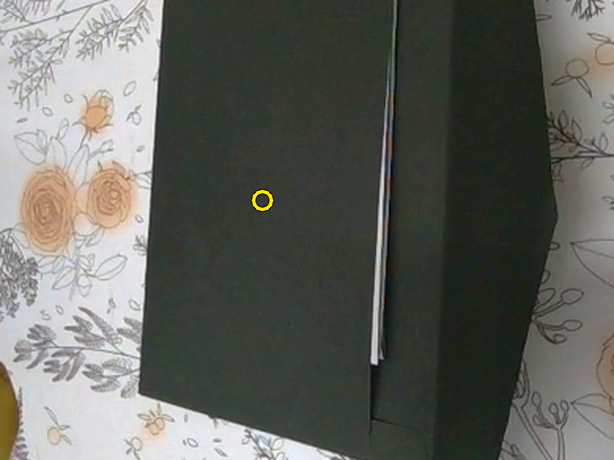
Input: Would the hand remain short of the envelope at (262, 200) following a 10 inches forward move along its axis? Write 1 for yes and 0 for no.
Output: 0
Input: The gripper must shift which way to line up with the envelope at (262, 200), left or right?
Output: left
